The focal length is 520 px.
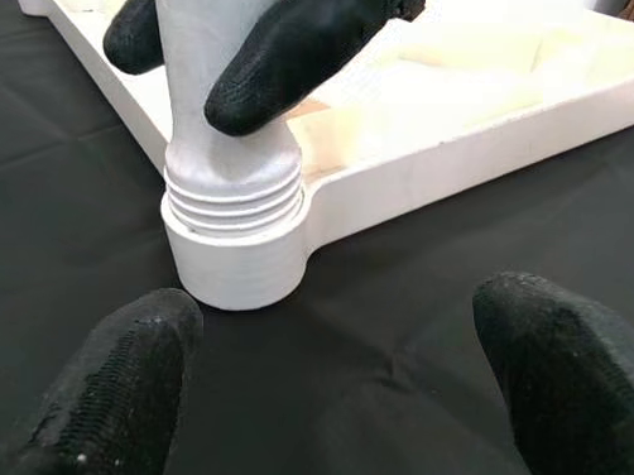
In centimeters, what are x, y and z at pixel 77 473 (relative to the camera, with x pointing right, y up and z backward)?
(-2.8, -2.7, -5.8)

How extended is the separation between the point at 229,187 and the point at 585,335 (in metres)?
0.126

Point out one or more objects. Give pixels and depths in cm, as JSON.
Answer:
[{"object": "corner socket", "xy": [231, 201], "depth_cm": 17.6}]

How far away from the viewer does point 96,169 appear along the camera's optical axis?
0.936ft

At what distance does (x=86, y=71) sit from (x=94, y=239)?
212mm

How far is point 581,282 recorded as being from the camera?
24.0cm

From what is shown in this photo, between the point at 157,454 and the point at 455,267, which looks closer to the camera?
the point at 157,454

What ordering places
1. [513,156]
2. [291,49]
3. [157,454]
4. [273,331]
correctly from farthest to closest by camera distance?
1. [513,156]
2. [273,331]
3. [291,49]
4. [157,454]

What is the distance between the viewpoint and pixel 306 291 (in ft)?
0.741

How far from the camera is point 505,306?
0.091 m

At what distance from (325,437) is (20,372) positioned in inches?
4.48

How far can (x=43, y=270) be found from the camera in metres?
0.226

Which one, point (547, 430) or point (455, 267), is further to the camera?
point (455, 267)

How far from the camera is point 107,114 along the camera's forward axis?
339mm

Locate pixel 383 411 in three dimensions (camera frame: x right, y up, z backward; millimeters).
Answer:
(24, -63, -185)

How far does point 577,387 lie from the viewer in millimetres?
69

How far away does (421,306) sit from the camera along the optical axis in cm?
22.4
